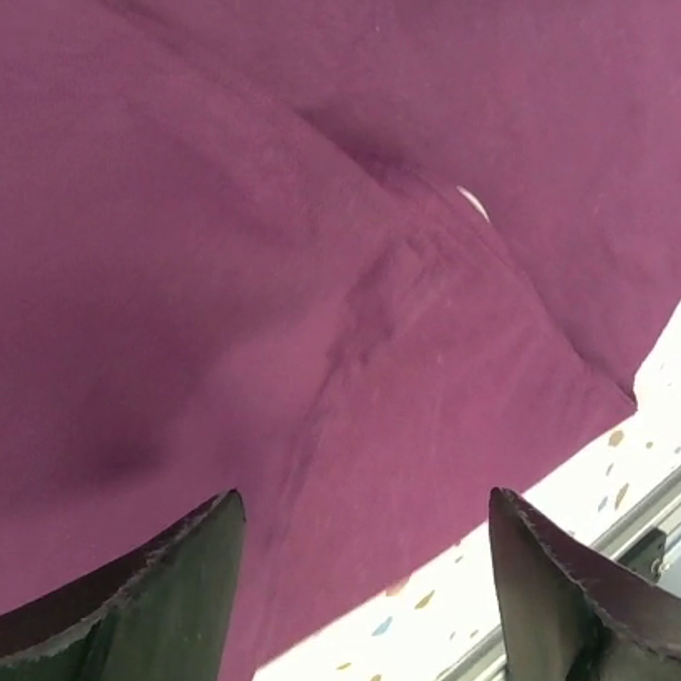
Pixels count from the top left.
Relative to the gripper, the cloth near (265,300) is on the left.
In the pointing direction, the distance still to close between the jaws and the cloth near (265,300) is 7.0cm.
